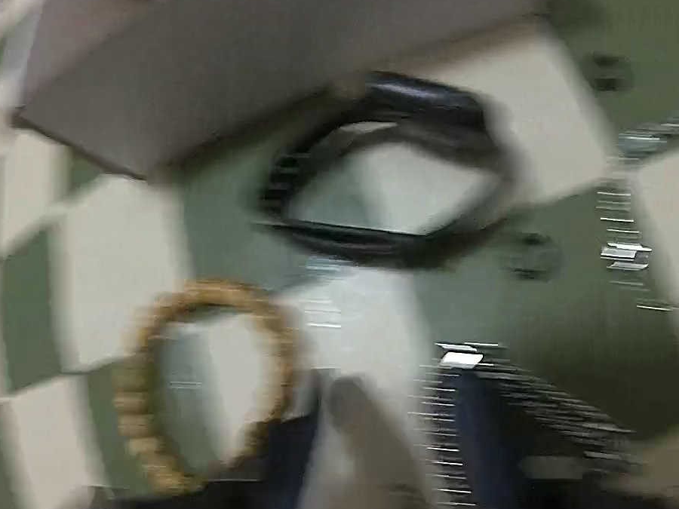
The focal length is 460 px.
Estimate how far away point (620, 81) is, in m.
0.130
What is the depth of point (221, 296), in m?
0.143
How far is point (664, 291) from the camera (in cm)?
11.7
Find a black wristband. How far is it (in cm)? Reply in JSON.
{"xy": [433, 117], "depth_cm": 11.3}
